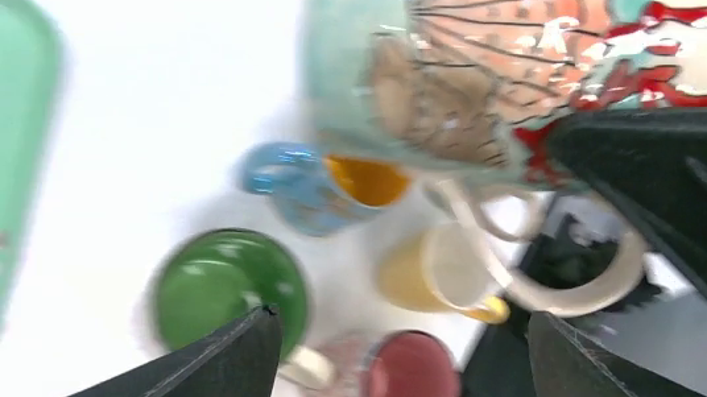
Is rightward gripper motion going to take it toward the tall cream mug at (431, 273)? Return JSON.
Answer:
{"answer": true}
Should the robot move its gripper left or right to get away from the green cup at (230, 271)? Return JSON.
Answer:
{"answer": "right"}
If the robot picked up the tall cream mug at (431, 273), which horizontal direction would it need to carry it to reach the handle at (265, 162)? Return JSON.
Answer:
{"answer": "left"}
